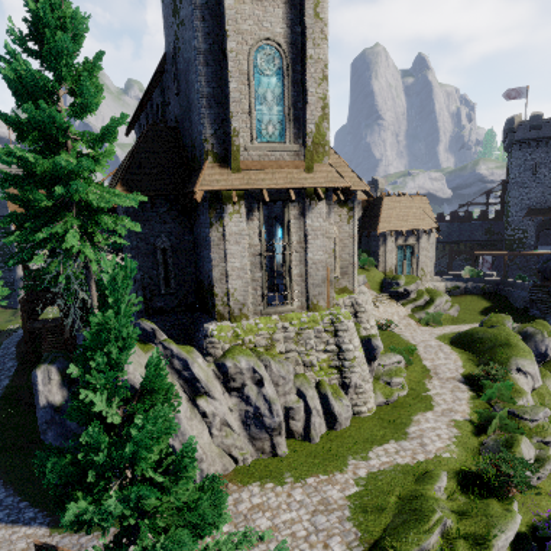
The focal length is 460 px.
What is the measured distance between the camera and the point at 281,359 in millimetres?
20276

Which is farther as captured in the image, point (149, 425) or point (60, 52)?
point (60, 52)

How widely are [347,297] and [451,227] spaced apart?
49.1m

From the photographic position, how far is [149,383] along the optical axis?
869 centimetres

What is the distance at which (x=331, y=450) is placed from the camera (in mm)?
18775

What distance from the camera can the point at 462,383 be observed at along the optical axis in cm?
2537

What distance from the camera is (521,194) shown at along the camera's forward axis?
211 ft

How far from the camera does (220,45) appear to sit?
64.2ft

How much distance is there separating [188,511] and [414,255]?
4067cm

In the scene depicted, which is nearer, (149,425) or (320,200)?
(149,425)

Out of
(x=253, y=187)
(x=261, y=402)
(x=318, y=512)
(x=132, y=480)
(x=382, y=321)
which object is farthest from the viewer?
(x=382, y=321)

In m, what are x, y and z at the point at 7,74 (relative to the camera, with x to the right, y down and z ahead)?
(-8.28, -6.09, 15.10)

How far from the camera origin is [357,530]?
13.9 m

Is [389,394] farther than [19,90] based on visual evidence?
Yes

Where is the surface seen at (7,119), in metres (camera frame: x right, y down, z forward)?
(-8.74, -4.98, 15.74)

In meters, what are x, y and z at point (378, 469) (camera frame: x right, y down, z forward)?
(4.00, 7.59, 17.28)

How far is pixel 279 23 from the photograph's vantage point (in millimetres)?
20234

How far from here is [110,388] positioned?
8383 millimetres

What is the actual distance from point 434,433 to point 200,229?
45.6ft

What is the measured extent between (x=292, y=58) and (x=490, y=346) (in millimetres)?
20051

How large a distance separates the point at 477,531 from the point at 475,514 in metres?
0.98

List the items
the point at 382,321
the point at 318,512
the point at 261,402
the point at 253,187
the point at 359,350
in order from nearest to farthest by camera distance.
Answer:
the point at 318,512, the point at 261,402, the point at 253,187, the point at 359,350, the point at 382,321

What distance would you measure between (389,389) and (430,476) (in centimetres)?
775
